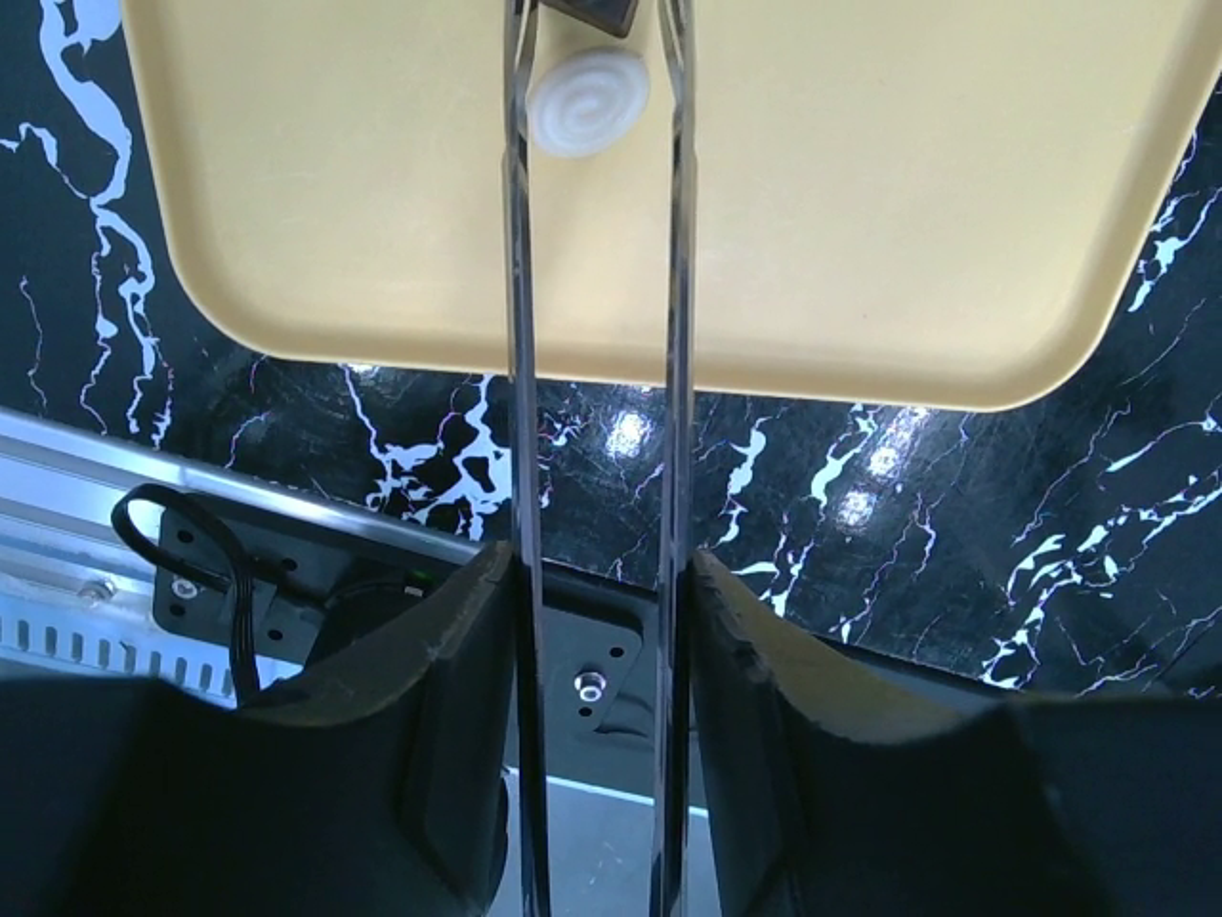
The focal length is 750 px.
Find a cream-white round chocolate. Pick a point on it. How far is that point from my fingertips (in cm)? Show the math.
Where the fingertips would meet: pixel (604, 562), depth ~ 14.9 cm
Cream-white round chocolate: pixel (587, 100), depth ~ 21.3 cm
Ahead = object depth - fingertip depth = 21.3 - 14.9 = 6.4 cm
Right of the fingertips ~ -0.6 cm
Down from the fingertips ~ -12.4 cm
Straight-line distance = sqrt(ahead**2 + right**2 + down**2) = sqrt(6.4**2 + (-0.6)**2 + (-12.4)**2) = 14.0 cm
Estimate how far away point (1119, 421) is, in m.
0.285
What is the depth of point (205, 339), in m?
0.259
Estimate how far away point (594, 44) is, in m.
0.213
